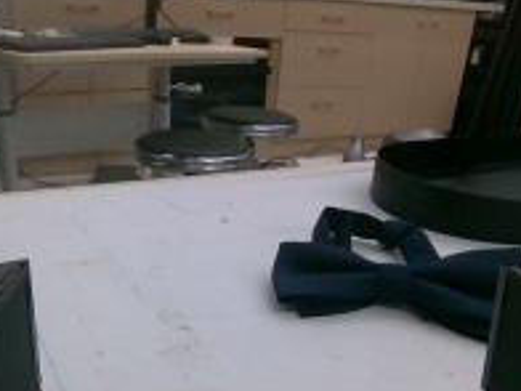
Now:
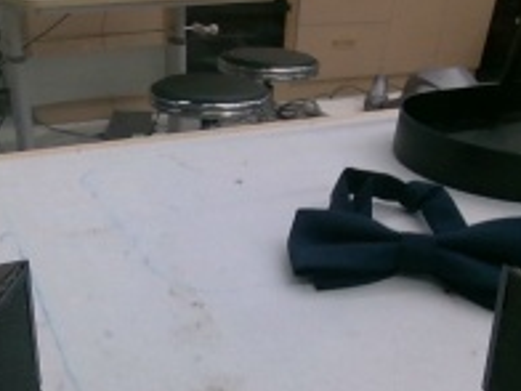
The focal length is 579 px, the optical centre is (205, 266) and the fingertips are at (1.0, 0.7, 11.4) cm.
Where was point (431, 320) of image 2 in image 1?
[409, 344]
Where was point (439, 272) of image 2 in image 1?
[416, 301]
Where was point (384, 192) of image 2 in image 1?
[362, 231]
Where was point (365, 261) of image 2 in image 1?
[345, 290]
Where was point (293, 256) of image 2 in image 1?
[277, 285]
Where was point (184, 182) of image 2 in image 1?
[172, 220]
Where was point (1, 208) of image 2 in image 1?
out of view
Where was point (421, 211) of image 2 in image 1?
[397, 248]
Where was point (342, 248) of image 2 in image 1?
[324, 277]
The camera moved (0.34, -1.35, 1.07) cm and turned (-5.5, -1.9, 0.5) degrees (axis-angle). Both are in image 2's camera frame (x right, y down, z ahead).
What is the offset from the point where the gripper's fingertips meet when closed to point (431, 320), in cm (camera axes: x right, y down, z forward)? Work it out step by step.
Match in image 1: (409, 344)
Lens distortion: small
With the camera's turn undone = (409, 344) rotated by (5.5, 1.9, -0.5) degrees = (430, 287)
Parallax in y = 287 - 320 = -33 px
Pixels from centre = 287 - 266 = 21 px
Depth = (focal length * move down - pixels from centre * move ahead) / parallax = (579 * (-1.35) - 21 * 1.07) / (-33) = (-781.65 - 22.47) / (-33) = -804.12 / (-33) = 24.4 cm
Right of the camera = (x - centre x) * depth / focal length = (431 - 205) * 24.4 / 579 = 9.5 cm
Down from the camera = (y - centre y) * depth / focal length = (320 - 266) * 24.4 / 579 = 2.3 cm
From the fingertips = (right, down, depth) - fingertips = (9.5, 2.3, 24.4) - (1.0, 0.7, 11.4) = (8.5, 1.6, 13.0) cm
Would closing now pinch that exact spot? no
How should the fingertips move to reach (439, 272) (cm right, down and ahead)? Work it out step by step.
Match in image 1: (416, 301)
Lens distortion: small
With the camera's turn undone = (416, 301) rotated by (5.5, 1.9, -0.5) degrees = (438, 244)
Parallax in y = 244 - 272 = -28 px
Pixels from centre = 244 - 266 = -22 px
Depth = (focal length * move down - pixels from centre * move ahead) / parallax = (579 * (-1.35) - (-22) * 1.07) / (-28) = (-781.65 - (-23.54)) / (-28) = -758.11 / (-28) = 27.1 cm
Right of the camera = (x - centre x) * depth / focal length = (439 - 205) * 27.1 / 579 = 11.0 cm
Down from the camera = (y - centre y) * depth / focal length = (272 - 266) * 27.1 / 579 = 0.3 cm
From the fingertips = (right, down, depth) - fingertips = (11.0, 0.3, 27.1) - (1.0, 0.7, 11.4) = (10.0, -0.4, 15.7) cm
Would closing now pinch that exact spot? no
